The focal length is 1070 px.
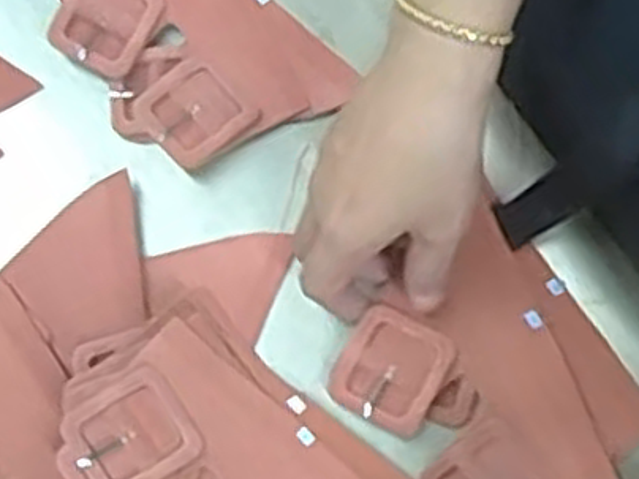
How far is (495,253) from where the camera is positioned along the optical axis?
0.534 meters

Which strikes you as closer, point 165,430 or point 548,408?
point 165,430

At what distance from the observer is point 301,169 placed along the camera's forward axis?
1.771ft

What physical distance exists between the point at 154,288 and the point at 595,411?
21.7cm

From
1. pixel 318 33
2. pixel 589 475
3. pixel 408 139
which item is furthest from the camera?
pixel 318 33

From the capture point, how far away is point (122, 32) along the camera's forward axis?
534 mm

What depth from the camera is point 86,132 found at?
548 millimetres

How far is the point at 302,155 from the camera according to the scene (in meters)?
0.542

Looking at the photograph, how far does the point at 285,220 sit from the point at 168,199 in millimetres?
61

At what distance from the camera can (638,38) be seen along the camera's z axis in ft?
1.295

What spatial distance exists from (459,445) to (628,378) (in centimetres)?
8.8

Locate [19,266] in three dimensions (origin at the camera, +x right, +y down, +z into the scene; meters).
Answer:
(-0.145, 0.013, 0.507)

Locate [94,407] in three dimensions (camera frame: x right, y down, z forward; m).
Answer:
(-0.096, 0.072, 0.450)

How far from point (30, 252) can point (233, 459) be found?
0.143m

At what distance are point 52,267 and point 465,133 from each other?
21.2 centimetres

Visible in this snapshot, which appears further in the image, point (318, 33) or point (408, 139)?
point (318, 33)

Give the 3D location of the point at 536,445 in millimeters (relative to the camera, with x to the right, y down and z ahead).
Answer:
(99, 94, 500)

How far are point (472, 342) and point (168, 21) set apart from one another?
0.727 feet

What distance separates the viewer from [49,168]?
54.4 cm

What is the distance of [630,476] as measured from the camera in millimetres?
520

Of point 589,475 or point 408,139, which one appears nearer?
point 408,139

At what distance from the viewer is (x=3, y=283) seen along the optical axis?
501 millimetres

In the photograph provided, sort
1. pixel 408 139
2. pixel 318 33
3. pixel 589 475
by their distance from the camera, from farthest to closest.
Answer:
1. pixel 318 33
2. pixel 589 475
3. pixel 408 139
